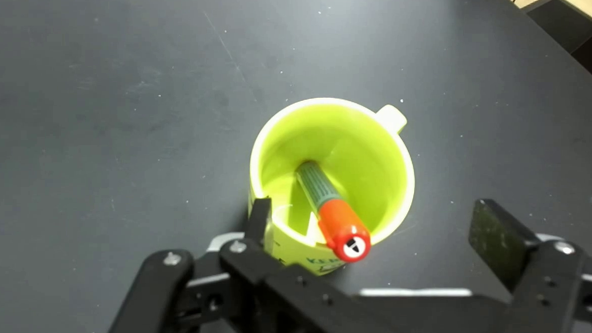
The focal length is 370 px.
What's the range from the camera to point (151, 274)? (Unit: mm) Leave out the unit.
101
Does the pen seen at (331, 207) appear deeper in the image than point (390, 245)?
No
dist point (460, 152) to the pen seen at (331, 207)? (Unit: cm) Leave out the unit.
19.7
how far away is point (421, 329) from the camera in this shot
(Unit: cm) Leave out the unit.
8.3
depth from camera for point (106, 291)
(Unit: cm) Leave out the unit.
23.9
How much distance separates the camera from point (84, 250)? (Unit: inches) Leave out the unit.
9.7
